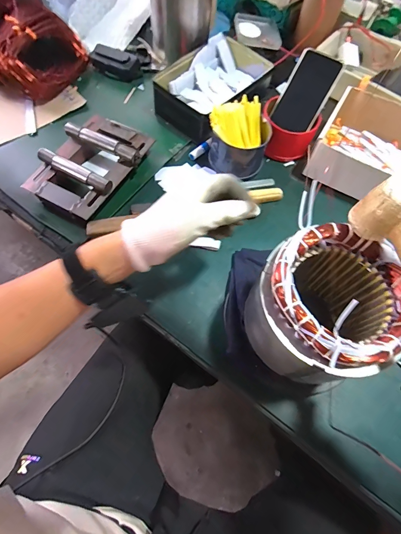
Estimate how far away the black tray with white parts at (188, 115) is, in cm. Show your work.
Opposite edges: (164, 121), (255, 52)
Actual size ≈ 22.8 cm
Apparent size = √((255 - 164)² + (121 - 52)²) = 114 px
Focal length ≈ 300 px
Distance = focal length × actual size / apparent size = 300 × 22.8 / 114 = 60.0 cm
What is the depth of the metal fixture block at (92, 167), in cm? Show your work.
Opposite edges: (119, 122), (46, 205)
Actual size ≈ 18.8 cm
Apparent size = √((119 - 46)² + (205 - 122)²) = 111 px
Distance = focal length × actual size / apparent size = 300 × 18.8 / 111 = 50.8 cm
